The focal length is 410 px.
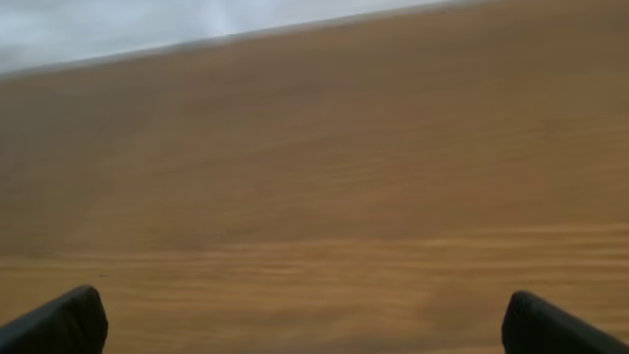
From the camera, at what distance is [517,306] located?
0.094 metres

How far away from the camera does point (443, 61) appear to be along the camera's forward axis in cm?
46.3

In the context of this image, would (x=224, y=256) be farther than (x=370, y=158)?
No

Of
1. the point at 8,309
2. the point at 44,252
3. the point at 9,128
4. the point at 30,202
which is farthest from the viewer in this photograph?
the point at 9,128

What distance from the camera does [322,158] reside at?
0.379m

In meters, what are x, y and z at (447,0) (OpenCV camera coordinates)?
(0.178, -0.235, 0.559)

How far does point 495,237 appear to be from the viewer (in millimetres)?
284

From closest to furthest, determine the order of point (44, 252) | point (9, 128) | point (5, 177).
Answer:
point (44, 252), point (5, 177), point (9, 128)

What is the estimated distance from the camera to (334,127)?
0.410m

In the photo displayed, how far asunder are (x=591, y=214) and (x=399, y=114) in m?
0.183

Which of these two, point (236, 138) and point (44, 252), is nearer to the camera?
point (44, 252)

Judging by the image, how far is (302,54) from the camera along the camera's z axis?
0.535 m

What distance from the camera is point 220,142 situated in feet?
1.398

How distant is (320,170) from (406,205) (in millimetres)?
85

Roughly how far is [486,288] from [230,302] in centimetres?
16.7

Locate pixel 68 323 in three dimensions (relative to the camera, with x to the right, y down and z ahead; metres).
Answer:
(-0.050, 0.030, 0.082)

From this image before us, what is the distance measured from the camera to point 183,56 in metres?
0.599

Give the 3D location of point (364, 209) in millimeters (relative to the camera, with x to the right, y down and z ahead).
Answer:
(39, 25, 324)

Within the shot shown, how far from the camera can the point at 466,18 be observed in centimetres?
52.7

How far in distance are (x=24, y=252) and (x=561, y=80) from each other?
1.705 feet

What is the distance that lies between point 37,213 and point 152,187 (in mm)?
119

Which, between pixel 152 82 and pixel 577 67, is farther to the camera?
pixel 152 82

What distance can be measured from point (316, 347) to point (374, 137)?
0.205 m
